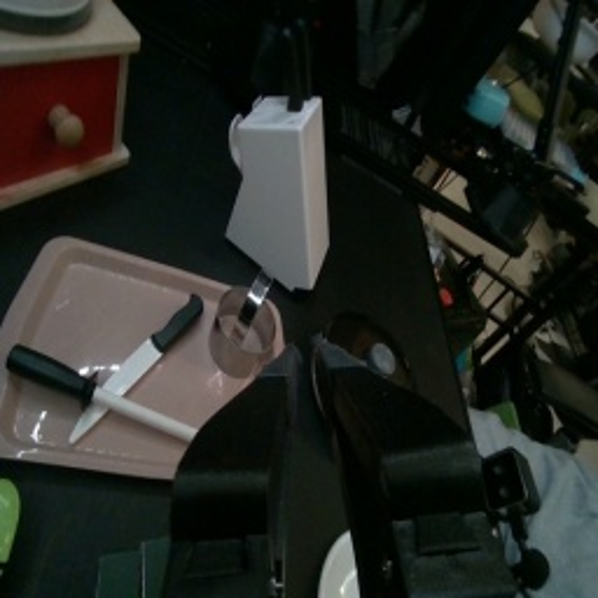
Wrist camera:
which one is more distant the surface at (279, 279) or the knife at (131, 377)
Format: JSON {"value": "surface at (279, 279)"}
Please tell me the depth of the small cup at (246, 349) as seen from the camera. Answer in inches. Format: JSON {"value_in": 12.6}
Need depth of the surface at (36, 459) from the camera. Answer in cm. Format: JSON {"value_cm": 24.0}
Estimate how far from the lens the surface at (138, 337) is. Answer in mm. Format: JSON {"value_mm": 319}
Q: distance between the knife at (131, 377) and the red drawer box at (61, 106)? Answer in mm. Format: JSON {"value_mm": 190}
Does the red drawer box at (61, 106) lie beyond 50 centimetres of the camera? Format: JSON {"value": false}
